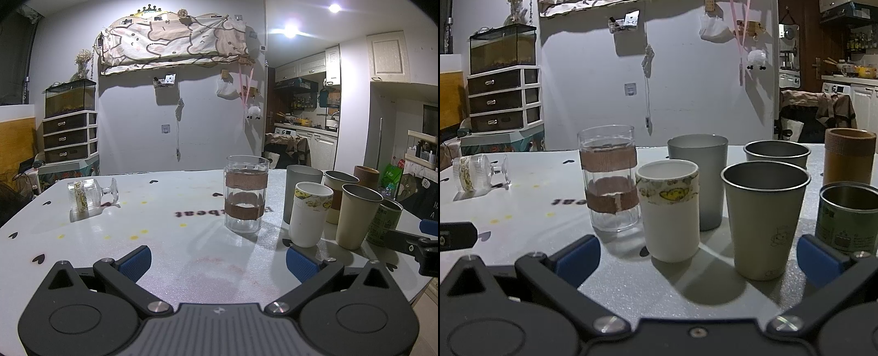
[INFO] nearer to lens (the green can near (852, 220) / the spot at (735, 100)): green can near (852, 220)
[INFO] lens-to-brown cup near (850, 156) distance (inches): 12
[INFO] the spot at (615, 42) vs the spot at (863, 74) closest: spot at (615, 42)
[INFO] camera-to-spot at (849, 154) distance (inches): 12
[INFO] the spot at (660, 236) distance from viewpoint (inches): 11
